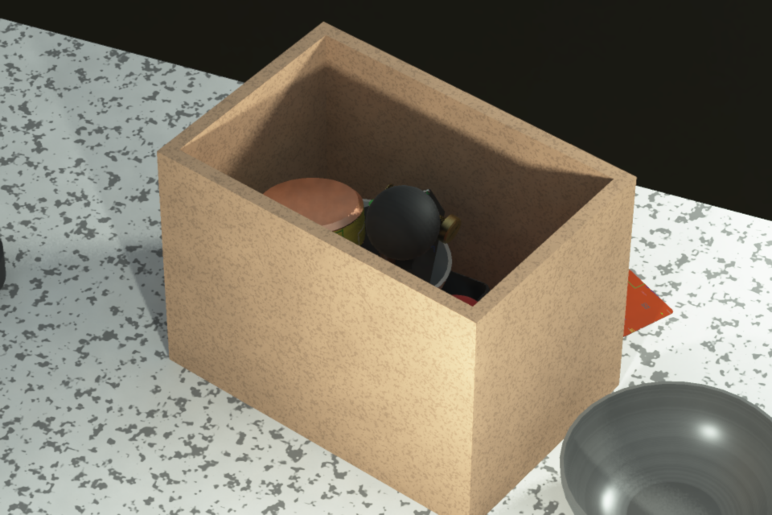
[request] Which lies at a shorter distance from the camera: the surface at [268, 327] or the surface at [398, 49]?
[reply] surface at [268, 327]
[request] Which is farther from the spot the photo was taken from, the surface at [589, 65] or the surface at [3, 440]?
[reply] surface at [589, 65]
[request] What's the as-the-crow-flies distance from the surface at [3, 440] to the surface at [141, 15] (feet)? Round it.
[reply] 3
[request] What's the 3D distance the surface at [398, 49] to the surface at [519, 419] (feet)? Round it.
[reply] 3
[request] Estimate how far from the lens the surface at [229, 80] is. Give it in feet. Round it.
[reply] 9
[request] Estimate how far from the lens the surface at [519, 419] is. Give it in feet. Round it.
[reply] 7
